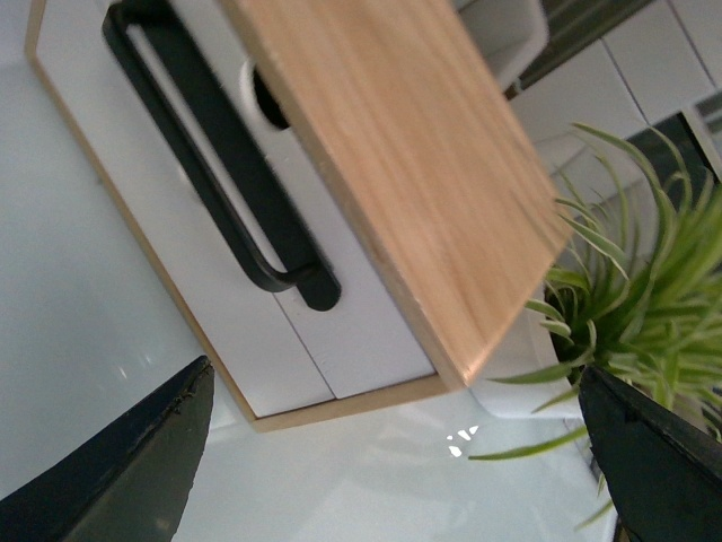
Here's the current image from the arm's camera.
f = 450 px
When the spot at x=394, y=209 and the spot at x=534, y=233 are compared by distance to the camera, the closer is the spot at x=394, y=209.
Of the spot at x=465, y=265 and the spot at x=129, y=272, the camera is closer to the spot at x=465, y=265.
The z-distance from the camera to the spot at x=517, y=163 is 36.3 centimeters.
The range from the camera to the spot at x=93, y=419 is 29.1 centimeters.
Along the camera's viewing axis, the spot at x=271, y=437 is 36.8 centimeters out.
